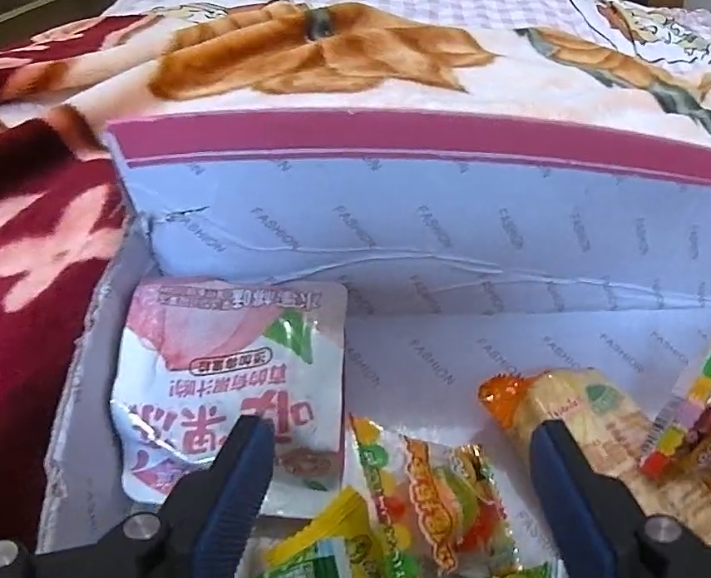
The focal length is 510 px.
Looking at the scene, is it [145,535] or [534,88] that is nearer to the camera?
[145,535]

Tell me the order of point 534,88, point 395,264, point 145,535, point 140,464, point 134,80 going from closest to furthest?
point 145,535 < point 140,464 < point 395,264 < point 134,80 < point 534,88

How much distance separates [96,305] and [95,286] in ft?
0.227

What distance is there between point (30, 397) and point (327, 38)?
0.456m

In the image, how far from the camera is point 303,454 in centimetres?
13.7

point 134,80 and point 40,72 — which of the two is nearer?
point 40,72

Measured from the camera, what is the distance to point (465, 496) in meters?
0.129

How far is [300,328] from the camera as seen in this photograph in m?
0.151

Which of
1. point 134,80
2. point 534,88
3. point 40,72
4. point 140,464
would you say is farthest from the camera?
point 534,88

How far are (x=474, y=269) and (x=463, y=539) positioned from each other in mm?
100

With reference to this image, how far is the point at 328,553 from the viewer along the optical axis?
117mm

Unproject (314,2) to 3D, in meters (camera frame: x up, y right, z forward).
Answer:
(0.419, -0.067, 0.660)

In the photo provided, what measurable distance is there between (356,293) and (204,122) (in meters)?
0.087

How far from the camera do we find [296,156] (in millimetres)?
145

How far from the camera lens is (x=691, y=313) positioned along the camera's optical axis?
20.0cm

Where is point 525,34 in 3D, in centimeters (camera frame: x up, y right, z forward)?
(32.6, 21.1, 56.4)

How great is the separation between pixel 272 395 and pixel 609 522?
9.5cm

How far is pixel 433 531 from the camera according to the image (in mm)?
118

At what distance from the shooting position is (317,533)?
13.1 centimetres

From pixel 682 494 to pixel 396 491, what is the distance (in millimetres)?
84

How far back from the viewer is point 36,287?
19.9 cm

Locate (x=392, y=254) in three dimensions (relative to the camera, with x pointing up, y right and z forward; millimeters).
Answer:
(12, 13, 180)

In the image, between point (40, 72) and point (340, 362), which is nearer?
point (340, 362)
